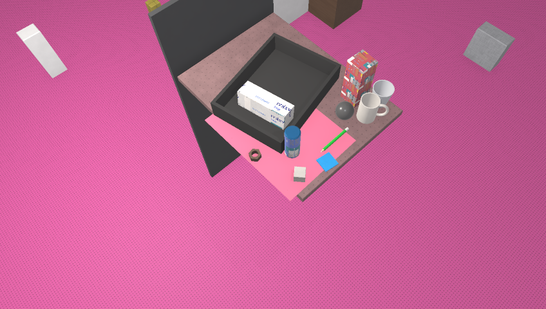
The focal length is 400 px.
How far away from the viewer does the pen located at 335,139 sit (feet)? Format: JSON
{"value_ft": 4.6}

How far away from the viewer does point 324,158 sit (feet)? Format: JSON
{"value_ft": 4.5}

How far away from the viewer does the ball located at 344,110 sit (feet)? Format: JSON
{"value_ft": 4.6}

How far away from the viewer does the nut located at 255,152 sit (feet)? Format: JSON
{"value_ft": 4.6}

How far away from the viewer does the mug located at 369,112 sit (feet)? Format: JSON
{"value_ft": 4.6}

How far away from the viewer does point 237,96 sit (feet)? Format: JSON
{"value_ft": 5.0}

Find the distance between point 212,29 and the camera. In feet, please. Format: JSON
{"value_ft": 5.1}

